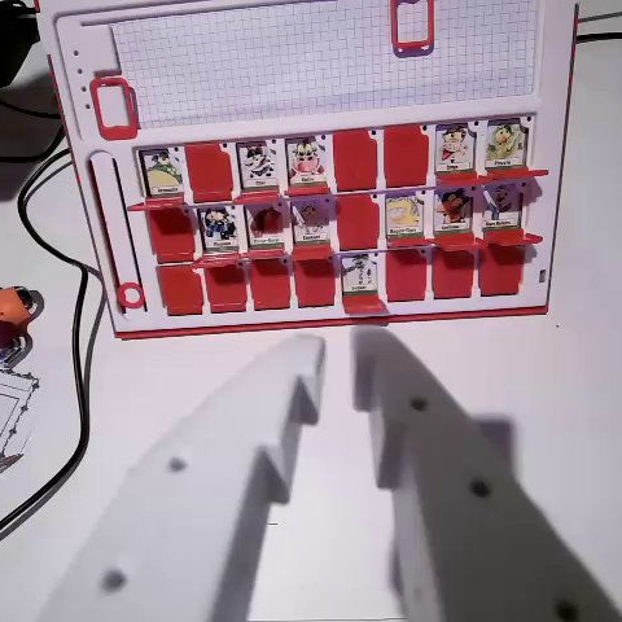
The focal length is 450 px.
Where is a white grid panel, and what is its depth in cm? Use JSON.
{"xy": [271, 60], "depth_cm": 26.5}
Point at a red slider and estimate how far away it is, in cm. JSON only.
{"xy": [411, 27], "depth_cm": 25.8}
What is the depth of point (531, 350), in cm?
30.7
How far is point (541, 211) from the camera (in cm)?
28.6
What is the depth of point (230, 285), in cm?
31.0
